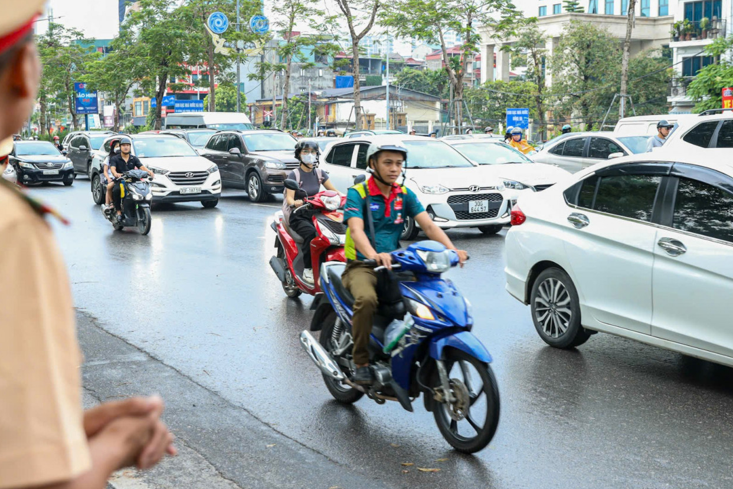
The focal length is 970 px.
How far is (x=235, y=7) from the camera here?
48.7 meters

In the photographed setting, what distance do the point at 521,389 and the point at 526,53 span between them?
51.4 meters

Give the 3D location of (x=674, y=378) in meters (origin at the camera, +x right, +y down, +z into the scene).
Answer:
(2.23, 0.97, 7.18)

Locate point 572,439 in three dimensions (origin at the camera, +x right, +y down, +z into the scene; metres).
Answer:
(1.22, 1.16, 5.84)

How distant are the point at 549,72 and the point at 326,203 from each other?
48.4 meters

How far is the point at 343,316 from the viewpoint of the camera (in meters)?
6.19

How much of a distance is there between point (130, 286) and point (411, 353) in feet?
22.0

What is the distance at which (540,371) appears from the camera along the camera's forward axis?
7.42 metres

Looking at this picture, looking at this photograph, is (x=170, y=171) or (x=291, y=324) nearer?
(x=291, y=324)

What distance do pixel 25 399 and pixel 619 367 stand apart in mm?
6793

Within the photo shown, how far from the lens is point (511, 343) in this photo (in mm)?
8423

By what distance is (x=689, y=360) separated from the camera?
25.4 feet

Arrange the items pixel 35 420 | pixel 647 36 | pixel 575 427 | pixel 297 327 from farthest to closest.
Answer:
pixel 647 36
pixel 297 327
pixel 575 427
pixel 35 420

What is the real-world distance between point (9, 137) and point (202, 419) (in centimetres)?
500

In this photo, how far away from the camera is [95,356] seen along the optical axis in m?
7.96

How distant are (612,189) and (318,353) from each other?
281cm

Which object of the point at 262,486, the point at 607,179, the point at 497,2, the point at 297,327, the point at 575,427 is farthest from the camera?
the point at 497,2

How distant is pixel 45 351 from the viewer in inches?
48.1

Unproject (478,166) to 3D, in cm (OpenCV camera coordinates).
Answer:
(196, -138, 1712)

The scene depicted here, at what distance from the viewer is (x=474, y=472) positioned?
209 inches

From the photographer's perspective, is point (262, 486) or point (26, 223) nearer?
point (26, 223)

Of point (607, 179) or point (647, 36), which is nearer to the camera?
point (607, 179)

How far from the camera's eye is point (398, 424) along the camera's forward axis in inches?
244
